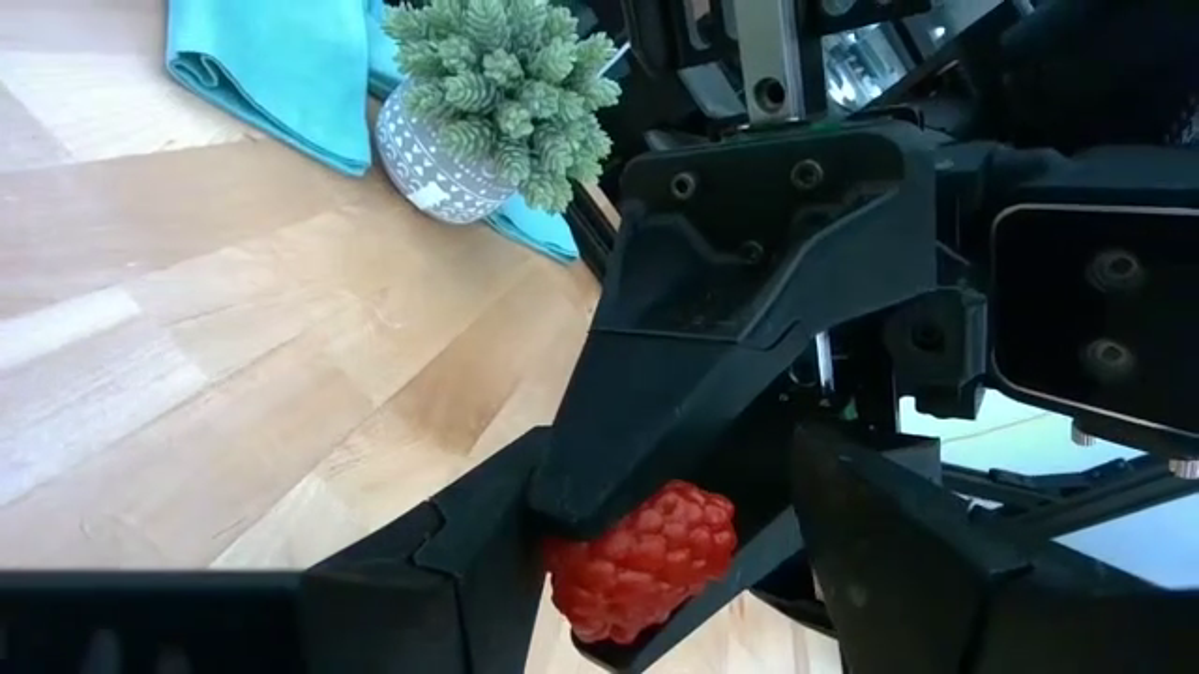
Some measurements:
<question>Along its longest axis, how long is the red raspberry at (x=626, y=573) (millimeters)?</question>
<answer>About 28 mm, I think.</answer>
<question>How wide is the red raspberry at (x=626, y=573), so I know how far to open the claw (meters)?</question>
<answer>Something like 0.015 m.</answer>
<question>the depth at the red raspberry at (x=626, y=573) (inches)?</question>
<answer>I'd say 3.2 in.</answer>
